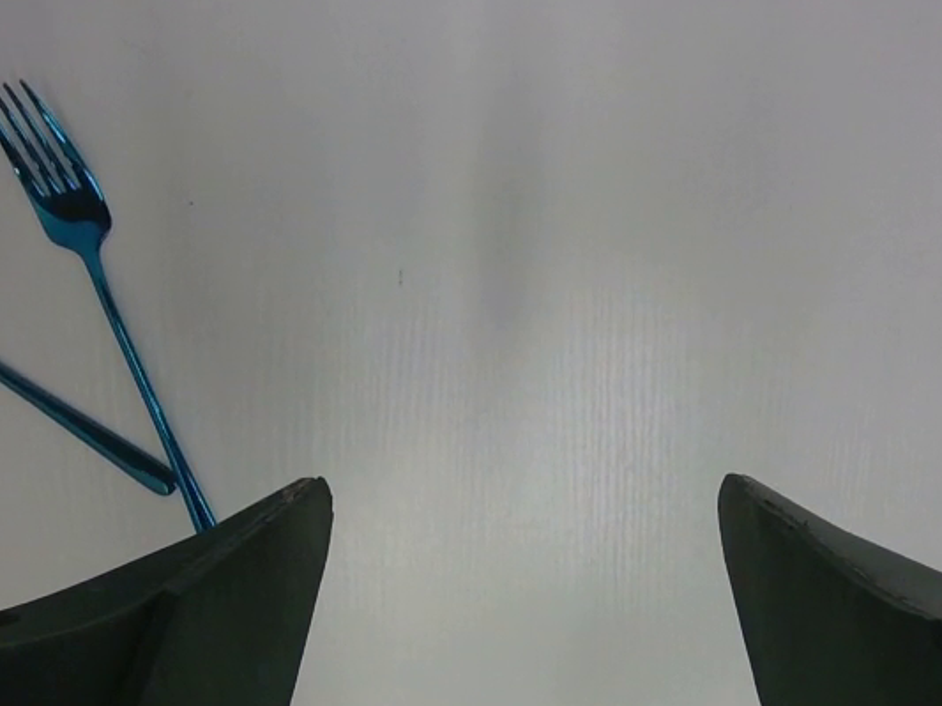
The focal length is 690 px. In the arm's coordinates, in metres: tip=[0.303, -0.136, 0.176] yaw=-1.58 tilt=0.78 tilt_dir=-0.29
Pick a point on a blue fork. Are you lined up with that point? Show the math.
Blue fork: pixel (62, 191)
Where the gripper would land if lowered straight down: (431, 405)
Error right in the picture ≈ -0.137 m
Error up in the picture ≈ 0.086 m
Picture right, in the arm's axes = (cos(yaw), sin(yaw)) = (cos(-1.58), sin(-1.58)) = (-0.009, -1.000)
Picture up, in the arm's axes = (-sin(yaw), cos(yaw)) = (1.000, -0.009)
Move = error right * picture right + error up * picture up = -0.137 * (-0.009, -1.000) + 0.086 * (1.000, -0.009) = (0.087, 0.136) m
Goal = tip + move = (0.303, -0.136) + (0.087, 0.136) = (0.390, 0.000) m
Length of the move = sqrt(0.087^2 + 0.136^2) = 0.161 m
Lined up (within 0.02 m)? 0.161 >= 0.02, so no
